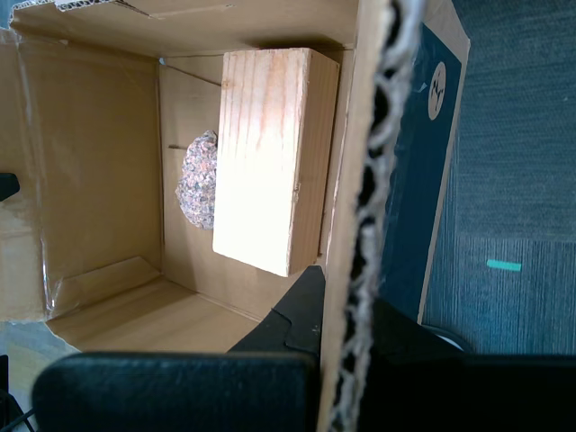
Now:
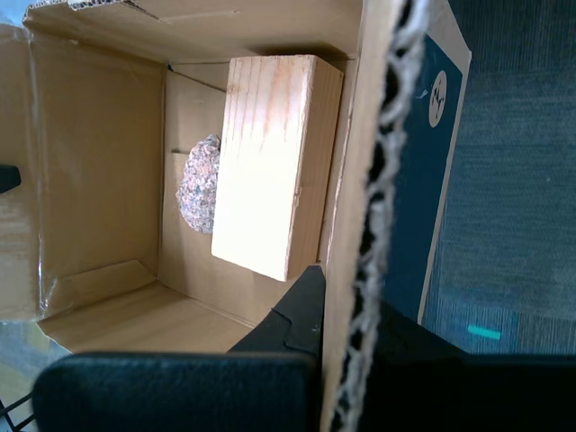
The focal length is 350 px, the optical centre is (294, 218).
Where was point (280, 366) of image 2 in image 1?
on the gripper
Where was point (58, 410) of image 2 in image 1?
on the gripper
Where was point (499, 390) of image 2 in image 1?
on the gripper
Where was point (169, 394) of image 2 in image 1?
on the gripper
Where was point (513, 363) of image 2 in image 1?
on the gripper
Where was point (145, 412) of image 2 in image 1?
on the gripper
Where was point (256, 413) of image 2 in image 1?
on the gripper
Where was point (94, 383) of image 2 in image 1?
on the gripper
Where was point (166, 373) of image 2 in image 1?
on the gripper
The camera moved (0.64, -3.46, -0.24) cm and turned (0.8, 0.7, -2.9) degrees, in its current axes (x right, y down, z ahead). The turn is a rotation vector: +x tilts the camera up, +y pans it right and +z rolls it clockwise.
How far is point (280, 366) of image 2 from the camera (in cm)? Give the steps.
In image 1: it moves with the camera, so can't triangulate
Depth ~ 3.4 cm
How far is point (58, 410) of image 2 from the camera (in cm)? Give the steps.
In image 1: it moves with the camera, so can't triangulate
Depth ~ 3.5 cm
